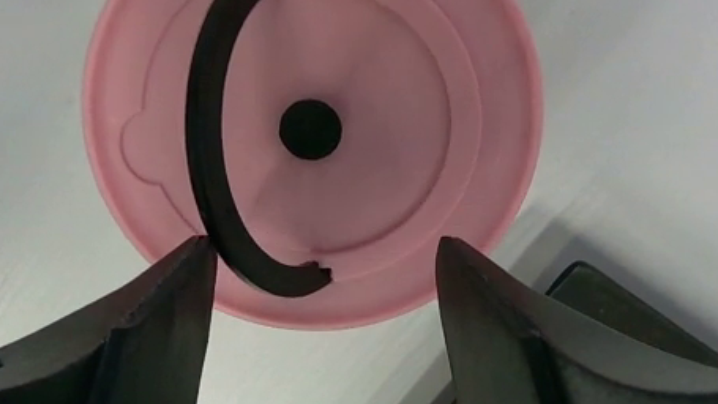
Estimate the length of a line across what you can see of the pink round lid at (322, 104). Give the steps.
Actual span ~ 11.8 cm
Opposite edges: (84, 104), (540, 104)
Apparent span = 540 - 84 = 456 px
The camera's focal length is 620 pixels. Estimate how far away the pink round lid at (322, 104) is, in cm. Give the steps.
Distance from the camera = focal length * actual span / apparent span = 620 * 11.8 / 456 = 16.0 cm
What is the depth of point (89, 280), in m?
0.260
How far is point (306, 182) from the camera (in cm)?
16.7
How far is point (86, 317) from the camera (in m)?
0.094
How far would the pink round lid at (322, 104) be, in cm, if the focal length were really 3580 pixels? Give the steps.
Distance from the camera = focal length * actual span / apparent span = 3580 * 11.8 / 456 = 92.6 cm
